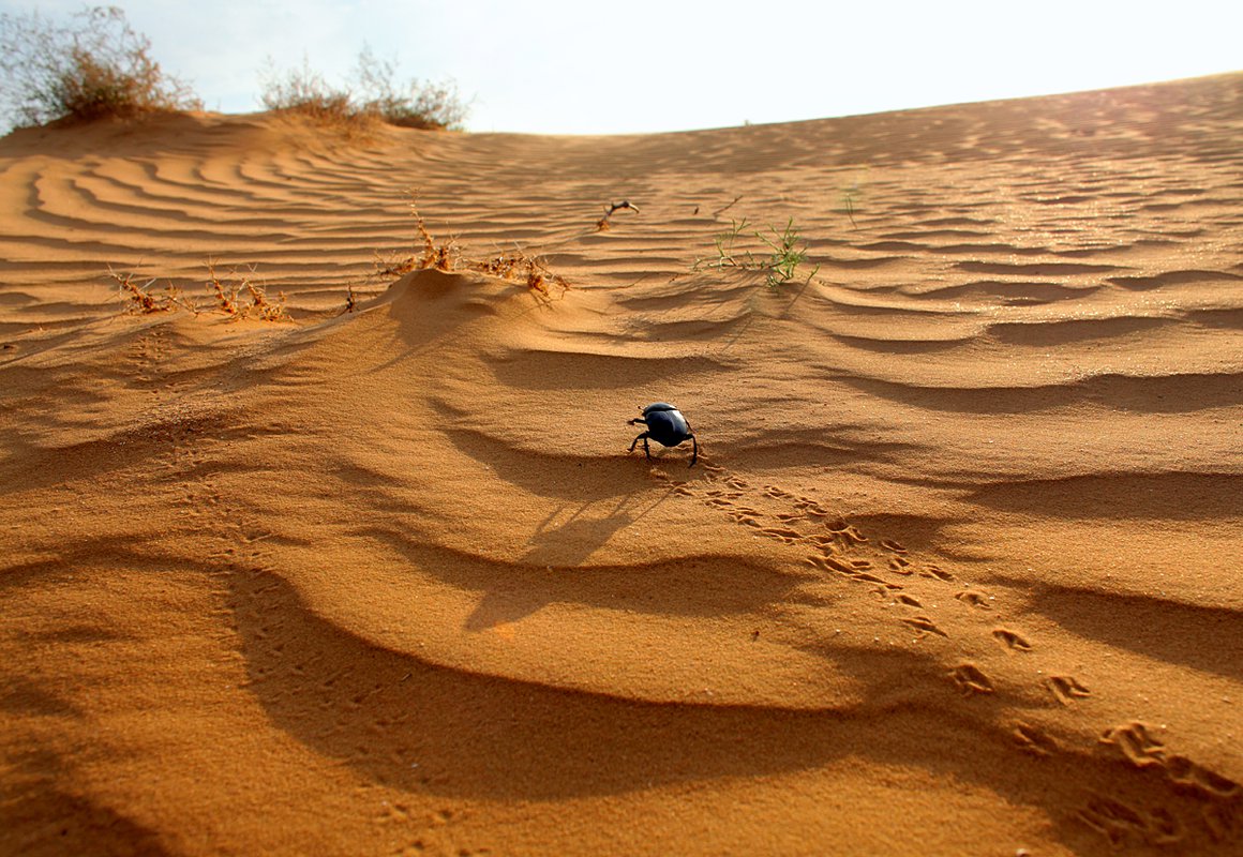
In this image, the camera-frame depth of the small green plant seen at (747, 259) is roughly 89 centimeters.
